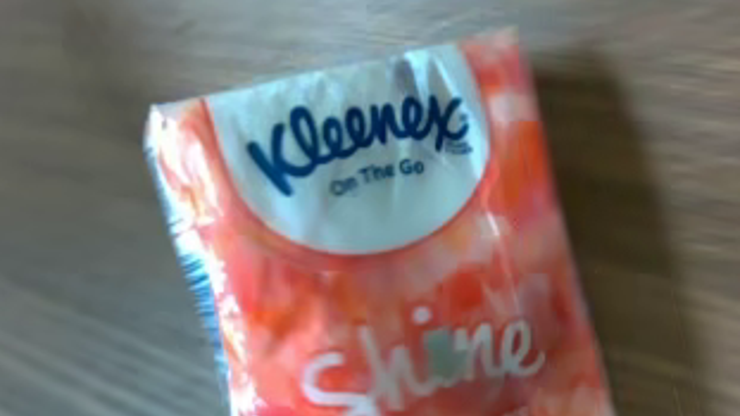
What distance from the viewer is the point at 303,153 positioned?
102 millimetres

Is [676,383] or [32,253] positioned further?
[32,253]

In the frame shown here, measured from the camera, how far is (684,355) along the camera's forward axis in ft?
0.392

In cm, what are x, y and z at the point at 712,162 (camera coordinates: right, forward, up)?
(5.0, 11.4, 0.6)

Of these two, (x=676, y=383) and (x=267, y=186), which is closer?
(x=267, y=186)

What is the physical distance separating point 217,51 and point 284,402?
0.280 feet

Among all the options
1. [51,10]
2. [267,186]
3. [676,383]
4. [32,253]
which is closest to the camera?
[267,186]

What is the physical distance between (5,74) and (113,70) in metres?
0.041

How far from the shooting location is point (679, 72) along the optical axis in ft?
0.374

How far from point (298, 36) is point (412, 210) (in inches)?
2.28

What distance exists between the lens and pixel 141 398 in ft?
0.627

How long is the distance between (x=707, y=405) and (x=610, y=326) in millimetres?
19

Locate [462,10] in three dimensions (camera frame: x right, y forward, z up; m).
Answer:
(0.015, 0.130, 0.033)

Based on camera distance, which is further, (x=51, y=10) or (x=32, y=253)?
(x=32, y=253)

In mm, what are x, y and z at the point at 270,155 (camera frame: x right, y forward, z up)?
(-13, 101, 7)

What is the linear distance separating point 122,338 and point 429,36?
0.364 feet

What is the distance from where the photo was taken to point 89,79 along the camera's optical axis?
18.2 centimetres

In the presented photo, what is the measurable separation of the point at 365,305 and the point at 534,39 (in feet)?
0.174

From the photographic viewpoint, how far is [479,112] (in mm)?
109

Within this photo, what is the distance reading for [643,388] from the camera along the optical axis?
12.4 cm

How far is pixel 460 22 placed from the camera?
131 millimetres

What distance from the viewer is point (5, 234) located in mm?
211

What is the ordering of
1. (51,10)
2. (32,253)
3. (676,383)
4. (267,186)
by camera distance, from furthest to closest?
(32,253), (51,10), (676,383), (267,186)
